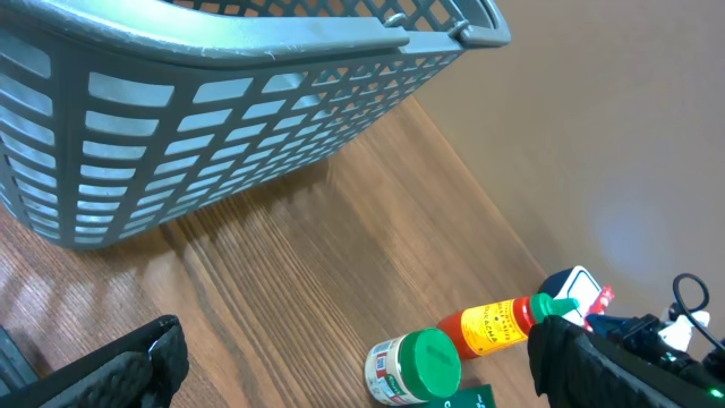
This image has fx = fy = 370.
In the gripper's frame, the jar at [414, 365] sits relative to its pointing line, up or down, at 0.216 m down.
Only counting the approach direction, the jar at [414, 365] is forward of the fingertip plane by 0.173 m.
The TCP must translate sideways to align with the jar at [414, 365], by 0.048 m to the right.
